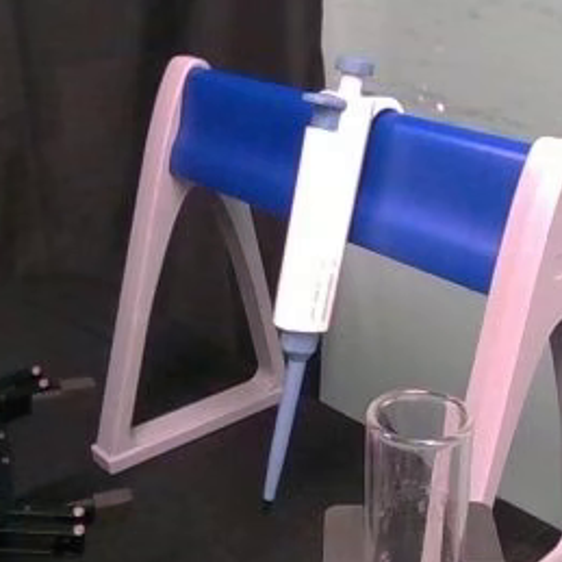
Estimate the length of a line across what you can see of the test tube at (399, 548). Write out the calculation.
Real size: about 1.5 cm
Opposite edges: (368, 548), (459, 550)
Size in pixels = sqrt((459 - 368)^2 + (550 - 548)^2) = 91 px
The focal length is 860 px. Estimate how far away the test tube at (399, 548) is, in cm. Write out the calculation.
Distance from the camera = focal length * real size / size in pixels = 860 * 1.5 / 91 = 14.2 cm
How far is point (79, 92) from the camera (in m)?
0.84
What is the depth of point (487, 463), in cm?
38.0
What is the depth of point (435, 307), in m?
0.99
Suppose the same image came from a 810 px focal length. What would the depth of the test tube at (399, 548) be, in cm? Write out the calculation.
Distance from the camera = focal length * real size / size in pixels = 810 * 1.5 / 91 = 13.4 cm
